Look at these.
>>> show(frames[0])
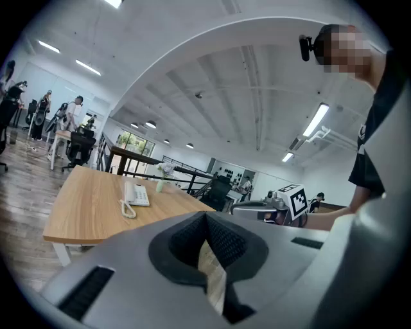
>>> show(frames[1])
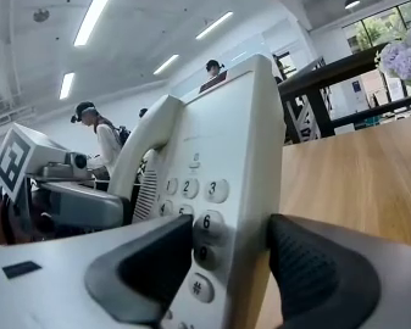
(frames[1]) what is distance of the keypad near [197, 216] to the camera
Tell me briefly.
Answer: 0.1 m from the camera.
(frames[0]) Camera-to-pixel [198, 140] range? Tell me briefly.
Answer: About 6.6 m.
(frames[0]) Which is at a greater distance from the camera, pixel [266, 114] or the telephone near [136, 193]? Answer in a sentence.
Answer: The more distant is pixel [266, 114].
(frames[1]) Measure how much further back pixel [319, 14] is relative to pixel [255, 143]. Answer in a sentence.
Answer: That's about 3.8 m.
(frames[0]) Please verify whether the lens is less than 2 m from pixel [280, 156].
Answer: no
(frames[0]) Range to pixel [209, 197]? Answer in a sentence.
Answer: It's roughly 2.5 m from the lens.
